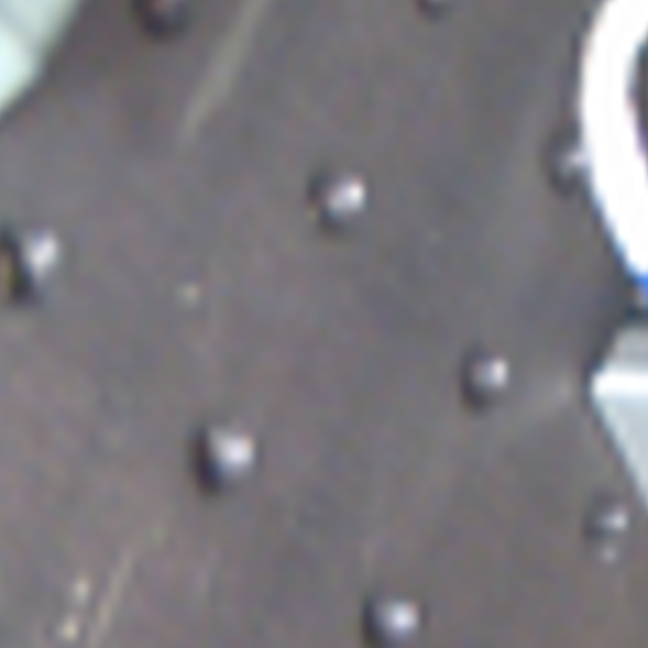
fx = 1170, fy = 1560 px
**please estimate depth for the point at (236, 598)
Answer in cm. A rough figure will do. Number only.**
12

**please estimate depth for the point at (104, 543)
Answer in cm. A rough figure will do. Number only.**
11

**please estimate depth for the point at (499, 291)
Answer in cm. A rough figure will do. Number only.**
14

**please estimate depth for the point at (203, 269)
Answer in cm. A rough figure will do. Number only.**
12

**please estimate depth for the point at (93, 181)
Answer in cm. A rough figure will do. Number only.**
11

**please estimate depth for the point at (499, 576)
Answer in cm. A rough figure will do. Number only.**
13

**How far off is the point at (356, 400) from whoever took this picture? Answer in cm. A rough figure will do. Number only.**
13

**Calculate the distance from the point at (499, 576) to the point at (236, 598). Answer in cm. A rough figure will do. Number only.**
3

